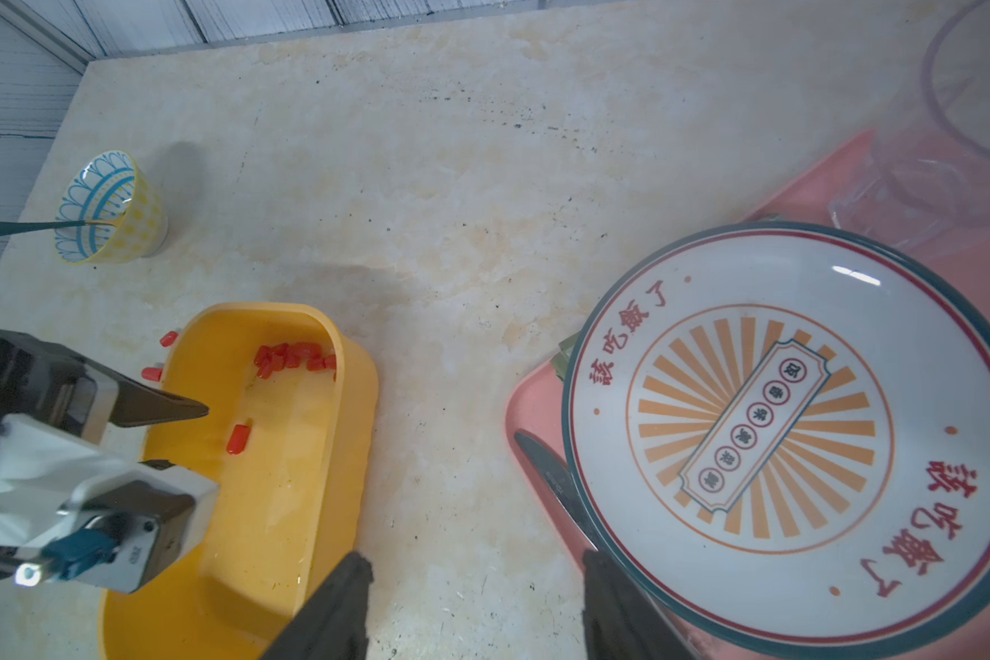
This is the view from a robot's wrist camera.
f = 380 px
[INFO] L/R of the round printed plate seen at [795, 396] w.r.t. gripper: right
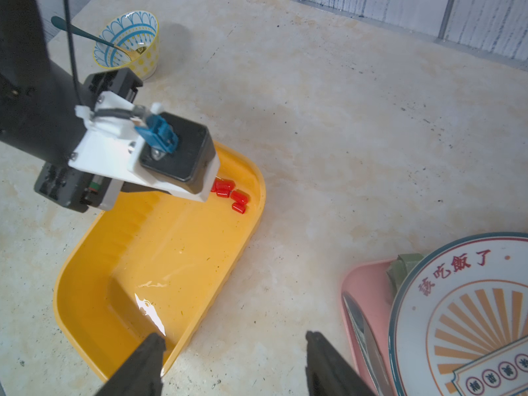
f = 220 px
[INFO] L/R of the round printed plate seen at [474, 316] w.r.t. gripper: right
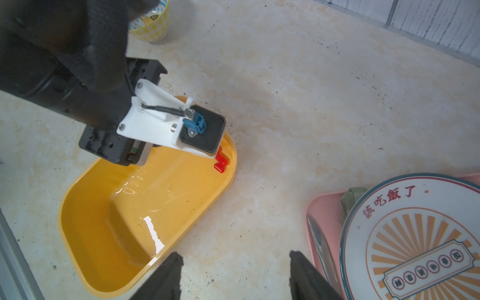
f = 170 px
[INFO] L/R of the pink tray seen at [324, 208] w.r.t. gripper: right
